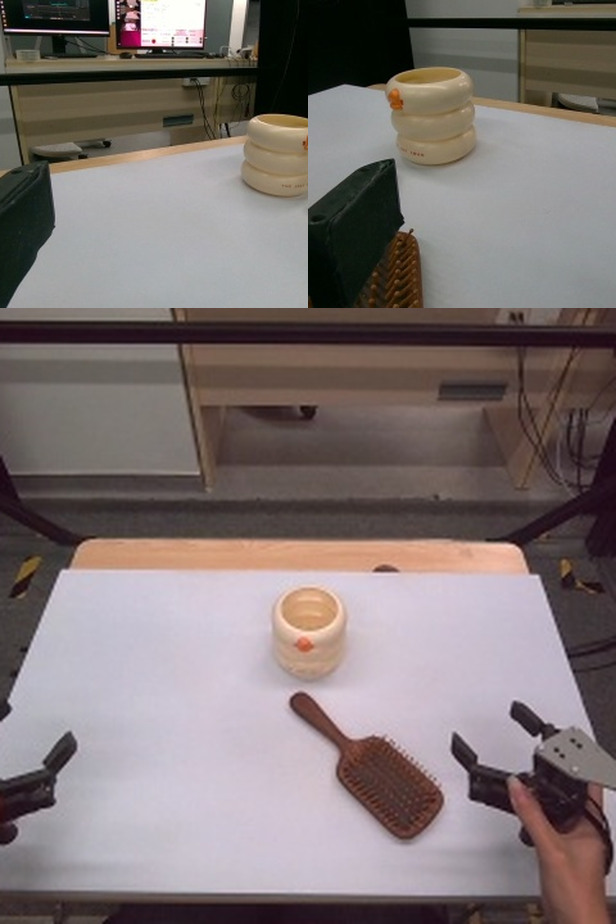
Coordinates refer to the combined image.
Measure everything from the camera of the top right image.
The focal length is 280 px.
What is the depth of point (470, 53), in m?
1.62
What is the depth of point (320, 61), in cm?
105.9
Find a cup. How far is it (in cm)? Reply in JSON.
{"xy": [432, 116], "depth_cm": 30.9}
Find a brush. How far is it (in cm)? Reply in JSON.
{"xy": [398, 275], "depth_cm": 18.5}
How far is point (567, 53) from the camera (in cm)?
139.5
